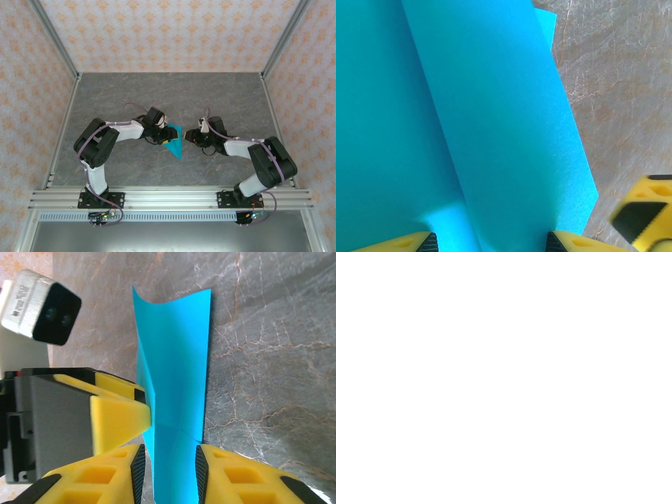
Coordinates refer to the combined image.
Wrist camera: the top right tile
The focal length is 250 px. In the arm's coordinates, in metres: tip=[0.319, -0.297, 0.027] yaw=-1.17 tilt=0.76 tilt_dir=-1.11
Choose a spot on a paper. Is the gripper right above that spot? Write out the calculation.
Paper: pixel (478, 125)
Going straight down, the gripper lands at: (490, 241)
Offset right in the picture ~ 0.002 m
Offset up in the picture ~ 0.044 m
Picture right, in the arm's axes = (cos(yaw), sin(yaw)) = (cos(-1.17), sin(-1.17)) = (0.390, -0.921)
Picture up, in the arm's axes = (-sin(yaw), cos(yaw)) = (0.921, 0.390)
Move = offset right * picture right + offset up * picture up = 0.002 * (0.390, -0.921) + 0.044 * (0.921, 0.390) = (0.041, 0.015) m
Target = tip + move = (0.319, -0.297) + (0.041, 0.015) = (0.360, -0.282) m
Length of the move = sqrt(0.041**2 + 0.015**2) = 0.044 m
Lined up (within 0.02 m)? 0.044 >= 0.02, so no
